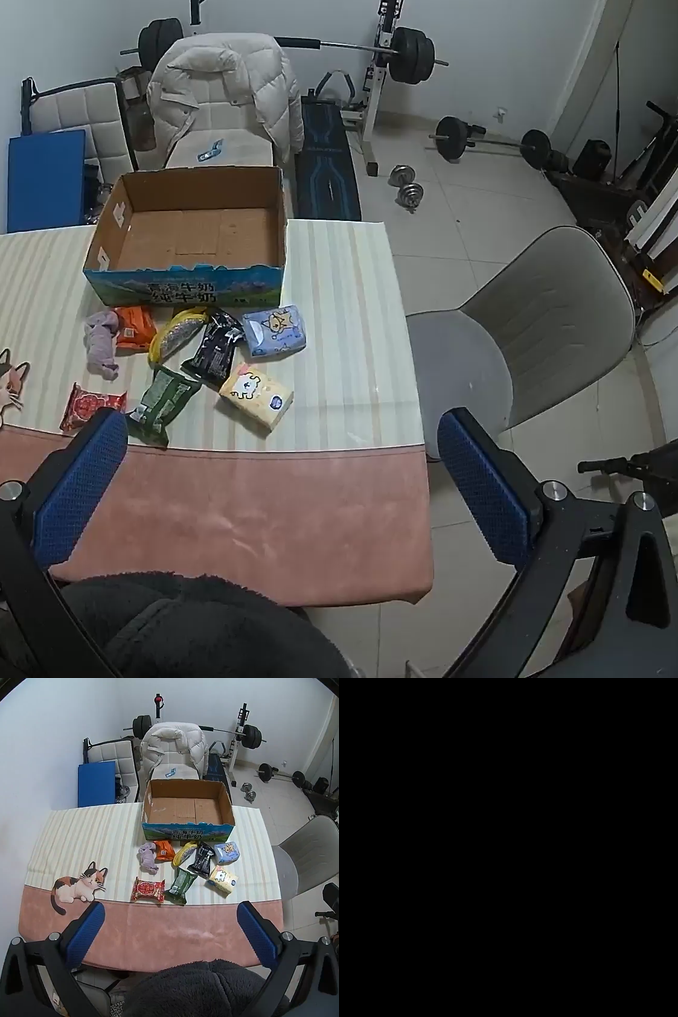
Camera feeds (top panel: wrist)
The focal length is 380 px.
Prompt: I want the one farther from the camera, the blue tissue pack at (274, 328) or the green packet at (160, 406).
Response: The blue tissue pack.

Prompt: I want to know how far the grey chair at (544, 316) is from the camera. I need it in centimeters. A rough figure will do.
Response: About 73 centimeters.

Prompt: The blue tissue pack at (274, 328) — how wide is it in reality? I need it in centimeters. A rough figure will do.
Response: About 9 centimeters.

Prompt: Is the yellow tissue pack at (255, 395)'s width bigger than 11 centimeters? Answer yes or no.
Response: No.

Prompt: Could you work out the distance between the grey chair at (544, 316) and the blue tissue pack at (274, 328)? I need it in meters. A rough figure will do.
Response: About 0.65 meters.

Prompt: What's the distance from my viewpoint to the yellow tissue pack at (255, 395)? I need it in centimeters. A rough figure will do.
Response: About 50 centimeters.

